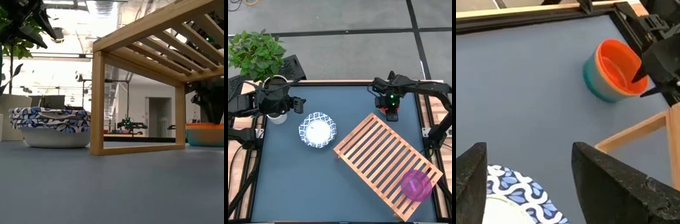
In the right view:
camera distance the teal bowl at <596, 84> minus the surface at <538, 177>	13.8 cm
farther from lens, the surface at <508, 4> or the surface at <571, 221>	The surface at <508, 4>
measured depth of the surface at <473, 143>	37.3 cm
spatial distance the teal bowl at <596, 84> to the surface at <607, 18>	26.1 cm
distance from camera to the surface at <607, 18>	73.5 cm
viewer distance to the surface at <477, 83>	41.9 cm
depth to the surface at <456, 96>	38.6 cm
